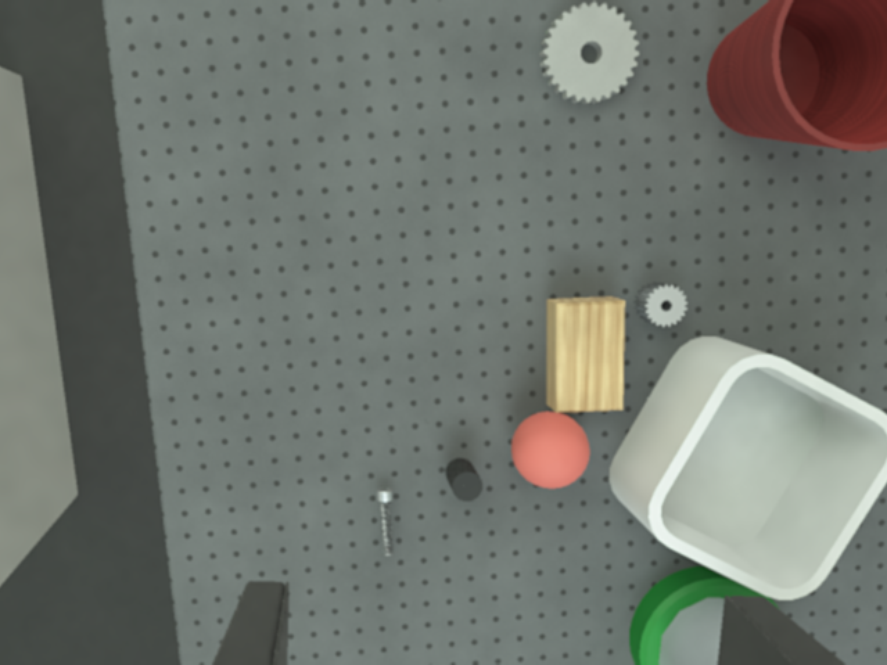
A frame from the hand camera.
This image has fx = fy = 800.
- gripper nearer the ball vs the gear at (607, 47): ball
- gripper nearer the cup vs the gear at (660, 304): gear
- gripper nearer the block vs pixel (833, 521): block
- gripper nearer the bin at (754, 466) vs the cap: cap
